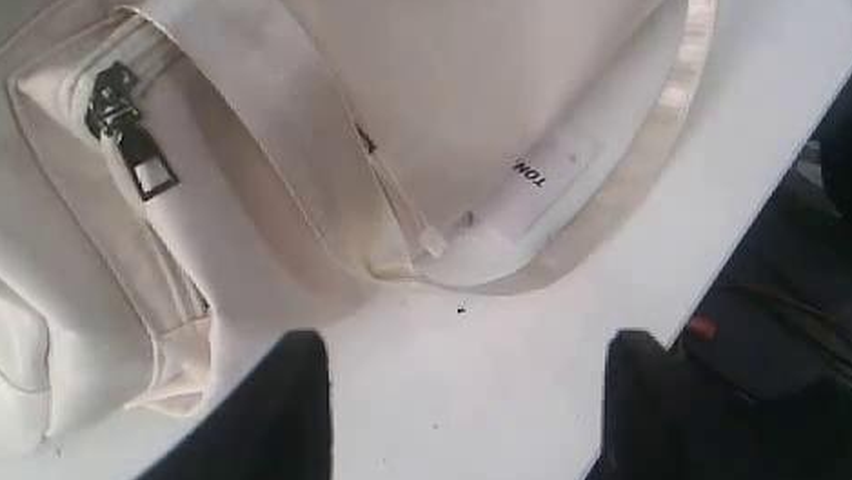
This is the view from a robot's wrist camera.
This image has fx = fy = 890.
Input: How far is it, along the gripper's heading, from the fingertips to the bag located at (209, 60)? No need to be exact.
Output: 129mm
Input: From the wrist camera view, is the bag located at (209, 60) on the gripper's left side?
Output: Yep
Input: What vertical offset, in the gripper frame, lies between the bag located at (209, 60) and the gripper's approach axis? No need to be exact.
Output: 12mm up
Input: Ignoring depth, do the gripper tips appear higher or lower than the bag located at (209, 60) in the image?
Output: Lower
